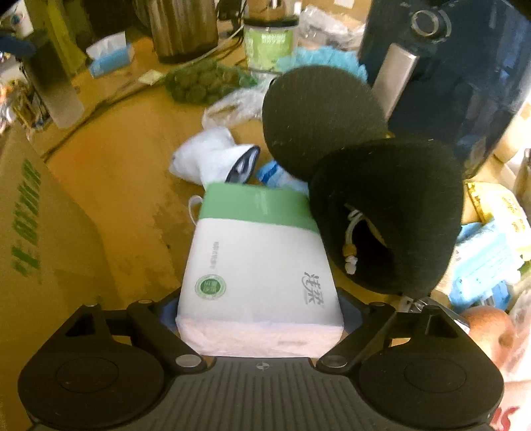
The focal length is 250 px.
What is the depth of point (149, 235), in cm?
24.5
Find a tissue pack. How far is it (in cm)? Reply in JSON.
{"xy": [259, 293], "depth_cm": 12.2}
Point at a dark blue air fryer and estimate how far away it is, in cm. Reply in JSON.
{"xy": [439, 80], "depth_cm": 18.1}
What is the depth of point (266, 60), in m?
0.350
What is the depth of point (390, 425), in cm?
3.5
